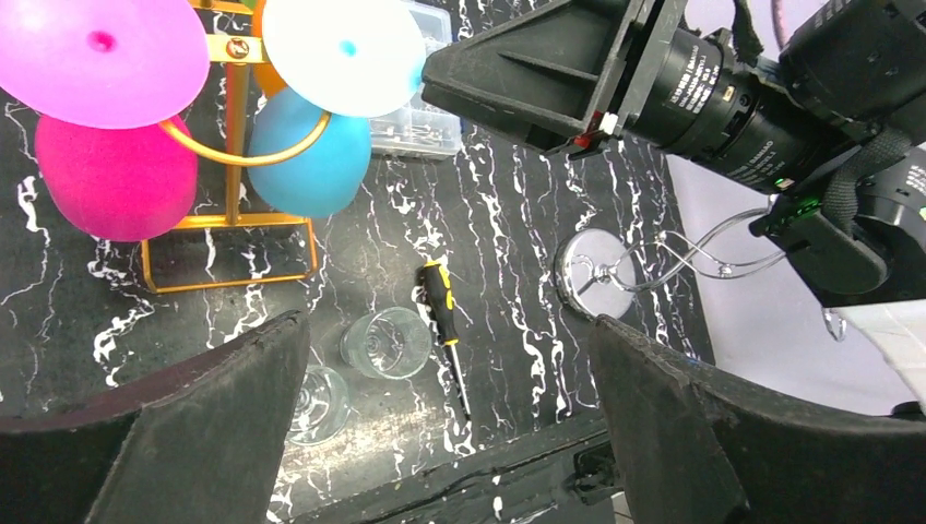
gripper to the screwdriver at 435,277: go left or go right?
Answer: left
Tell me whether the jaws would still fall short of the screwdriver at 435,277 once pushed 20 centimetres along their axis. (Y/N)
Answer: Y
